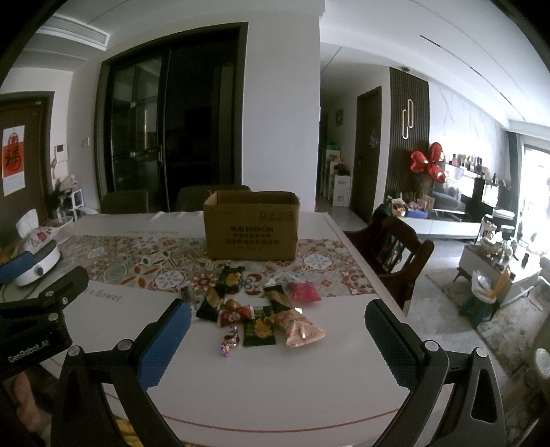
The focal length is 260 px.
pixel 203,400 z-depth - 0.30 metres
pixel 463,173 depth (from camera) - 2.64 metres
front-most of pixel 347,57, pixel 128,82 - Pixel 128,82
pixel 301,24 distance from lens - 1.58 metres
dist pixel 128,82 to pixel 203,400 - 3.23 metres
excess range of pixel 289,120 relative to pixel 334,244 - 1.04 metres
